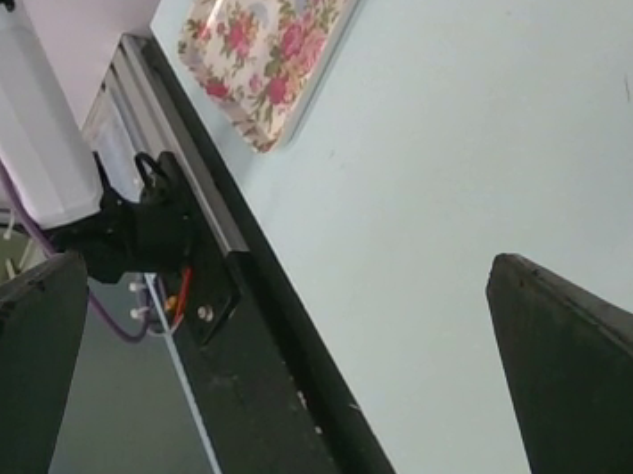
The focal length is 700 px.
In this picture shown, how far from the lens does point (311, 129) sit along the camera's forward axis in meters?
0.525

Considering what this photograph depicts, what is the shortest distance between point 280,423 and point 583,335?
43.5 centimetres

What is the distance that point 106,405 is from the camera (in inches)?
29.68

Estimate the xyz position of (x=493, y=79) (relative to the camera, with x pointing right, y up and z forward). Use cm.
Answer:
(10.2, 9.1, 40.0)

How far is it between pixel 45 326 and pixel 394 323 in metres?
0.338

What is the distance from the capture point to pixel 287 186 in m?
0.541

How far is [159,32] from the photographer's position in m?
0.736

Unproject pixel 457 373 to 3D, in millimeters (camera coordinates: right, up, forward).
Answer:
(80, -77, 406)

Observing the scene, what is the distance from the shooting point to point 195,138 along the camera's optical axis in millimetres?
669

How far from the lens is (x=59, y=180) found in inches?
19.17

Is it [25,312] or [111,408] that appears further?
[111,408]

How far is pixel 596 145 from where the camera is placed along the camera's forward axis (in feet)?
1.145

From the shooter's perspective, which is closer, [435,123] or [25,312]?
[25,312]

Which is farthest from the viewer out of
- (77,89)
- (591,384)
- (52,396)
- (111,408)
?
(77,89)

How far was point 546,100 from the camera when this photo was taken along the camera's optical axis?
37.2cm

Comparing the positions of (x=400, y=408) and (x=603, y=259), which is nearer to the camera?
(x=603, y=259)

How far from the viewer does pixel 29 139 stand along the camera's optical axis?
1.479 ft

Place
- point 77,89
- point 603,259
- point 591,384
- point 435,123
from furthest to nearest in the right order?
1. point 77,89
2. point 435,123
3. point 603,259
4. point 591,384

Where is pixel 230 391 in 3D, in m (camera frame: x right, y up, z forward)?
(-0.069, -0.123, 0.570)

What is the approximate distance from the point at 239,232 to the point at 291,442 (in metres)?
0.184

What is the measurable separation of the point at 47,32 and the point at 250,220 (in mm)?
380

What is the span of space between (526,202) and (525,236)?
0.060ft

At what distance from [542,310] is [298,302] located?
411 millimetres
